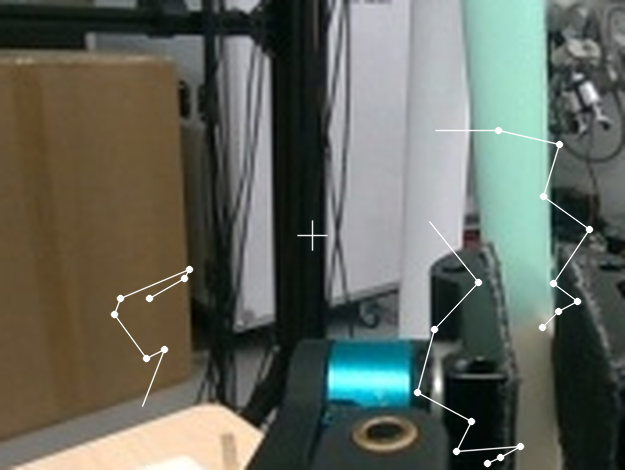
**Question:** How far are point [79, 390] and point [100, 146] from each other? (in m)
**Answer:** 0.62

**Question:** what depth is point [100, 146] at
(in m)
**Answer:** 1.97

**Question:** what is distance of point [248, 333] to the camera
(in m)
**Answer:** 2.41

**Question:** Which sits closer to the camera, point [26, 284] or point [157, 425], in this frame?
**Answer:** point [157, 425]

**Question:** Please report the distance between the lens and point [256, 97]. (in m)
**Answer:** 1.89

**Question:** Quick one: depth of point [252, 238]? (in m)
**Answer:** 2.08

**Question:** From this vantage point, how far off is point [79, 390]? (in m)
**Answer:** 2.06

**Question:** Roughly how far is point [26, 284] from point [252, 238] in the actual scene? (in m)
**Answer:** 0.54

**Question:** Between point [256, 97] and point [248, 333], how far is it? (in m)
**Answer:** 0.82

